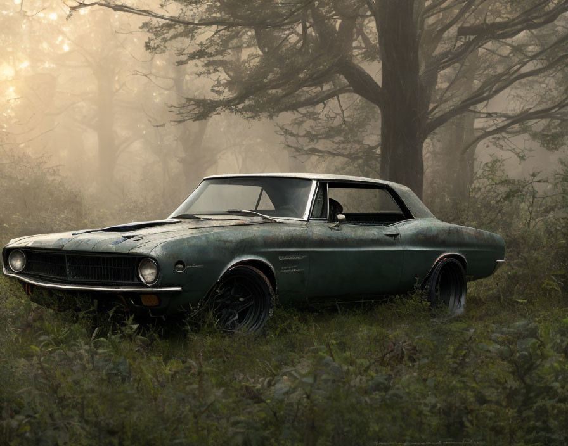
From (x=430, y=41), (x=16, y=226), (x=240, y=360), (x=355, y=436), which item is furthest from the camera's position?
(x=430, y=41)

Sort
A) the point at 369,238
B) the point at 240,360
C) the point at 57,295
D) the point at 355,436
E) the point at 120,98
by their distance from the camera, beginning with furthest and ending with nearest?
1. the point at 120,98
2. the point at 369,238
3. the point at 57,295
4. the point at 240,360
5. the point at 355,436

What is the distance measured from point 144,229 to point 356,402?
272cm

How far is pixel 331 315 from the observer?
5.83 m

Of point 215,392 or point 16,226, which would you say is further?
point 16,226

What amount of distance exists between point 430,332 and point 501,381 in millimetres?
1417

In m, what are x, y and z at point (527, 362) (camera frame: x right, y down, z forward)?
(1.33, 0.76, 3.50)

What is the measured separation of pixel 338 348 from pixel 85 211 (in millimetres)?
15245

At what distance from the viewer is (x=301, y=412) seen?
3.04 m

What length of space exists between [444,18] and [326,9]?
5.84m

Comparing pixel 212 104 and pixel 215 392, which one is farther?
pixel 212 104

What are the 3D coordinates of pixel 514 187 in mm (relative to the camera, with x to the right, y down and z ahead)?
(4317, -659, 12000)

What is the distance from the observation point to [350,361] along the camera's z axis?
142 inches

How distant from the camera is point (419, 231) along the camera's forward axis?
640 cm

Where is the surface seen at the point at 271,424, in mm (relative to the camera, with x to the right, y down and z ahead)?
(-58, 948, 3016)

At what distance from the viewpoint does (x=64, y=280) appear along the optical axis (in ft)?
16.1

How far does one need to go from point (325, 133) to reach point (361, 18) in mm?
3539

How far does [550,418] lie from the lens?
9.96 feet

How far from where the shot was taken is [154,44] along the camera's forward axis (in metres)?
14.3

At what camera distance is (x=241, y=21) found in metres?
13.3

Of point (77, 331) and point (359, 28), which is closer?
point (77, 331)

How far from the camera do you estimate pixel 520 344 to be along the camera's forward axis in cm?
374

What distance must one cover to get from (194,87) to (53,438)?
43.1 m
